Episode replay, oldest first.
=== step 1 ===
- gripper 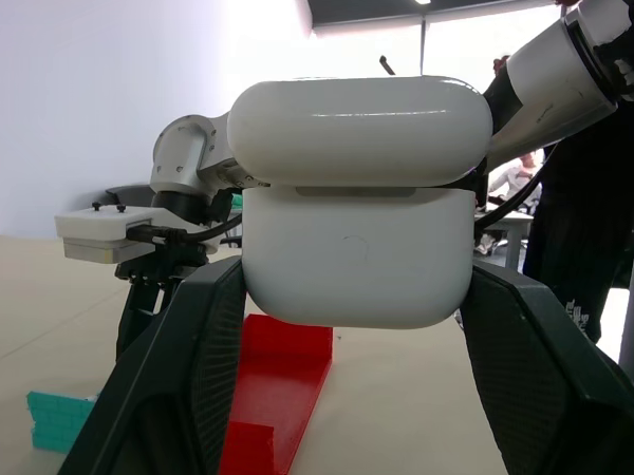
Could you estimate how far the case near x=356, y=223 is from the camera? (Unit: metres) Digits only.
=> 0.085
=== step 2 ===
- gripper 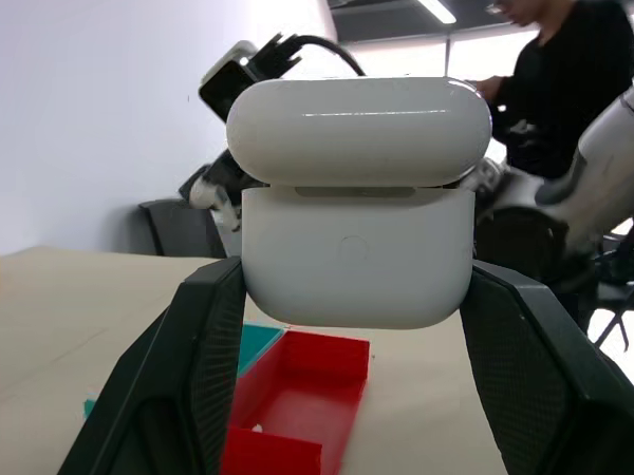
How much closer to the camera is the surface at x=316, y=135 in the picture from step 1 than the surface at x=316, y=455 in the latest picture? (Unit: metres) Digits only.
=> 0.156
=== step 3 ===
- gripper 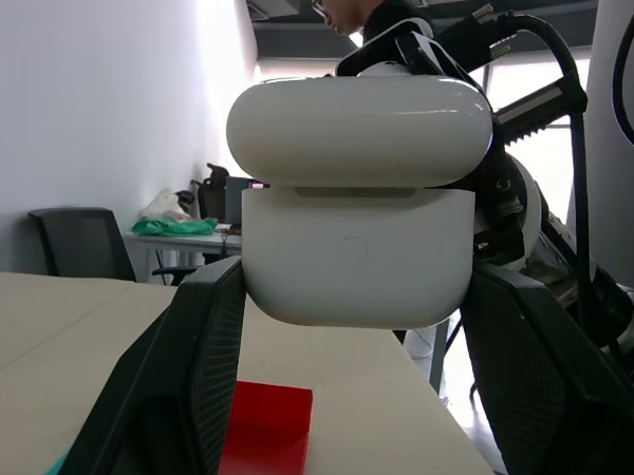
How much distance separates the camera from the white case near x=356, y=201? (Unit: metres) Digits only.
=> 0.089
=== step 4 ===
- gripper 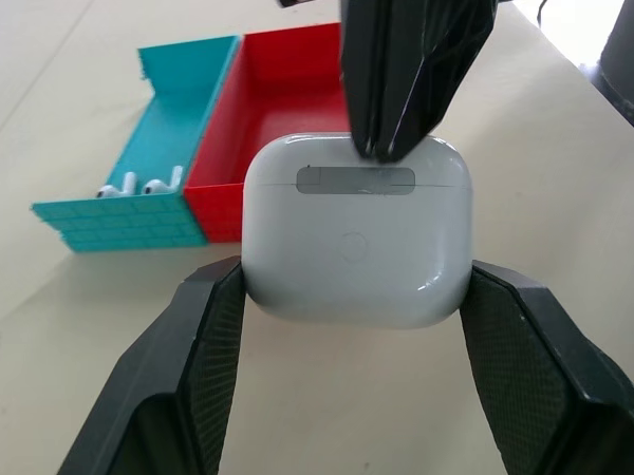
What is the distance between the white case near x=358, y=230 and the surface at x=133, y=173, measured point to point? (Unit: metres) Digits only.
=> 0.213
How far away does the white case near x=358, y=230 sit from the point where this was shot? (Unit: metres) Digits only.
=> 0.090
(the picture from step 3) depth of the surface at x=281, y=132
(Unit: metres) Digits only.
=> 0.077
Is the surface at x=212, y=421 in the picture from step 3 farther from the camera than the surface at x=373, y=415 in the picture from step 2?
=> Nope
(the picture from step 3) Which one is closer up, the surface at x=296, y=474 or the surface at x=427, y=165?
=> surface at x=427, y=165
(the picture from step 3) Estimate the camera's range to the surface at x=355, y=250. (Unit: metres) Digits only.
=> 0.088
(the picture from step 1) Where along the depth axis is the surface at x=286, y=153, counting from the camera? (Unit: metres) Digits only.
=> 0.078
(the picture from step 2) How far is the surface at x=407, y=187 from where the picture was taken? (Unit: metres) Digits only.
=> 0.085
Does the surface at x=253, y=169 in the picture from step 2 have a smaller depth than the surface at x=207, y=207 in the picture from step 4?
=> Yep
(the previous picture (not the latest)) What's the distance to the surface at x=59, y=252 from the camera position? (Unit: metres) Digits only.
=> 0.930
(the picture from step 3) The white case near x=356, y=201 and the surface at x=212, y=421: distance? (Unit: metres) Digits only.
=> 0.051
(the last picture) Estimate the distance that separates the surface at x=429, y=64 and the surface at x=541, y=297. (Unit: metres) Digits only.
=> 0.052
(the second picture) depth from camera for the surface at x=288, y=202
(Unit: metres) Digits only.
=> 0.088
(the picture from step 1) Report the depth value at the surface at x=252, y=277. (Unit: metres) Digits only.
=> 0.090
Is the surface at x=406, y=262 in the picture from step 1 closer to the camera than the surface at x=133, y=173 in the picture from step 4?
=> Yep
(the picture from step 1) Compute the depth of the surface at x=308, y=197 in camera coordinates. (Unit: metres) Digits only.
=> 0.086
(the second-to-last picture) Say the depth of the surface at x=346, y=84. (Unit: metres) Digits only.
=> 0.078
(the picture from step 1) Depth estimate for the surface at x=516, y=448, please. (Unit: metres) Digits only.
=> 0.069
